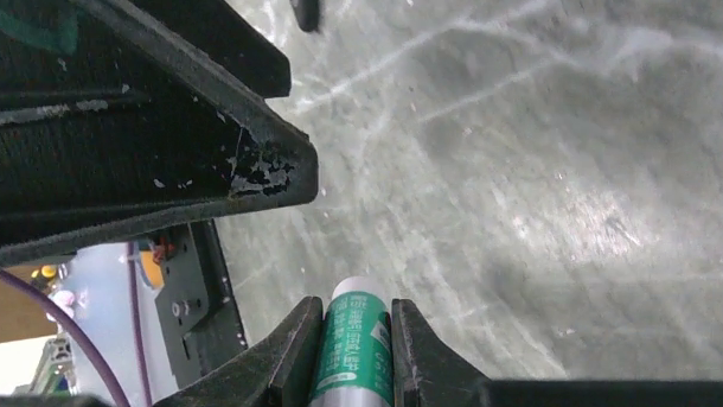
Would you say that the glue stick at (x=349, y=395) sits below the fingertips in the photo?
yes
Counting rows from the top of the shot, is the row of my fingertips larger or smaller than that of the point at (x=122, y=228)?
larger
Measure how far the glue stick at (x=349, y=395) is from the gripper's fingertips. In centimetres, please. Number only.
4.8
